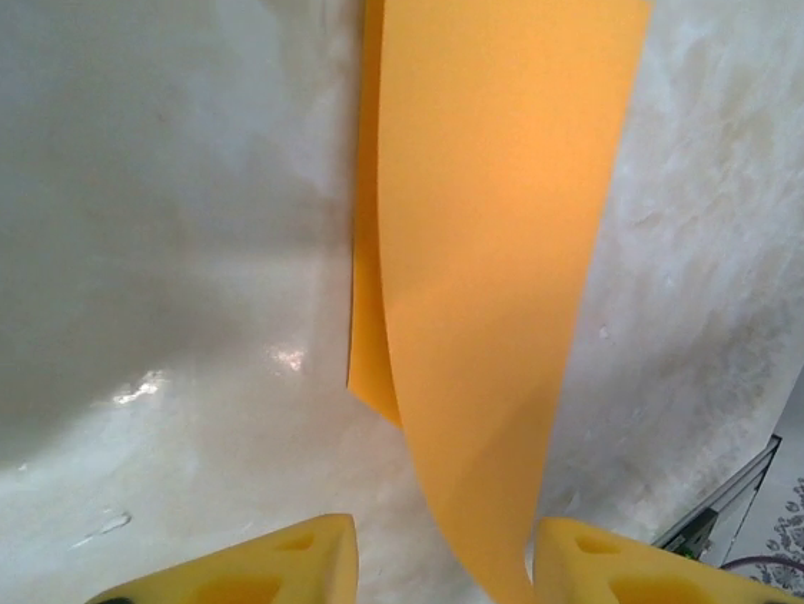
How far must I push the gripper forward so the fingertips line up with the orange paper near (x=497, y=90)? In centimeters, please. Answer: 7.4 centimeters.
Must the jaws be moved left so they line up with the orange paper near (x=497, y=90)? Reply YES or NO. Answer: NO.
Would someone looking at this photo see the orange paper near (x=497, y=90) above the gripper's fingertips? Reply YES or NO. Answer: YES.
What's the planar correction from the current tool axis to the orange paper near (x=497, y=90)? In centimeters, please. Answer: Right 1.2 centimeters; up 6.6 centimeters.
